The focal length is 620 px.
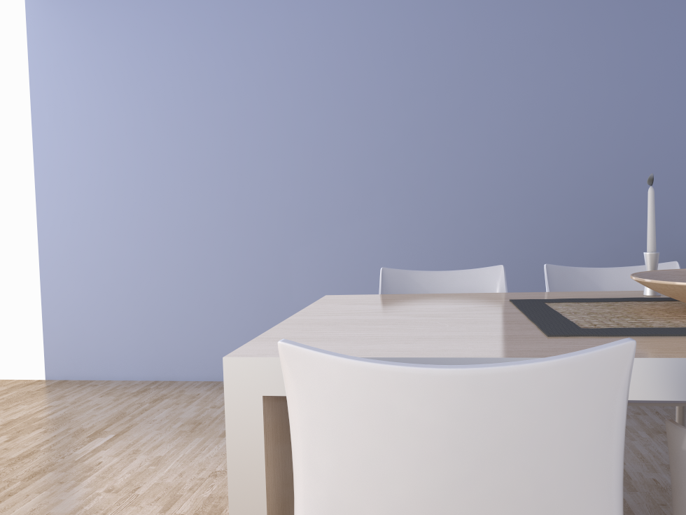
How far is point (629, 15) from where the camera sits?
3469mm

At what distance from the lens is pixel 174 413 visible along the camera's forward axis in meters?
3.26

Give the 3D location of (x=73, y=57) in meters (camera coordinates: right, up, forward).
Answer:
(-1.73, 1.28, 3.98)

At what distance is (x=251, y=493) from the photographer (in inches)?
42.4

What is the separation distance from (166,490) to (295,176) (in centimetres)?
207

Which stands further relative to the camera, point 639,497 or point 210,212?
point 210,212

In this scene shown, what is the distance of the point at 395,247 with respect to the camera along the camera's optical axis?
12.2ft

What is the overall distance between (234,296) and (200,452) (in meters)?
1.37

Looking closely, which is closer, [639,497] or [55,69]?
[639,497]

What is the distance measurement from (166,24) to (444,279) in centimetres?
265

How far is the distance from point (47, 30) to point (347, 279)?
8.25 feet

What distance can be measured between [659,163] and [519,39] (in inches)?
41.3

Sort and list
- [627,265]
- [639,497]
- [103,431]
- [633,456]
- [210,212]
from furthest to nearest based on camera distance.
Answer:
1. [210,212]
2. [627,265]
3. [103,431]
4. [633,456]
5. [639,497]

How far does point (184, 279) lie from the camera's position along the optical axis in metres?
3.94

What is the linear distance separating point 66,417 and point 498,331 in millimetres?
2746

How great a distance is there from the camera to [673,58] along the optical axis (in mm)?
3446

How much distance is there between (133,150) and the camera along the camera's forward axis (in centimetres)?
394

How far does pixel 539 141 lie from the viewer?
3573 mm

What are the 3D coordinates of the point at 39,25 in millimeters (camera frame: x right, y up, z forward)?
(-1959, 1495, 4001)

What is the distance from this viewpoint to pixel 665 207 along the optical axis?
3487 mm

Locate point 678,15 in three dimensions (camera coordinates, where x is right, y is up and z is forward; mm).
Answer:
(1845, 1331, 3431)

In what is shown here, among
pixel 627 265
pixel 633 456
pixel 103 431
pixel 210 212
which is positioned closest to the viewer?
pixel 633 456

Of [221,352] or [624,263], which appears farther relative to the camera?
[221,352]
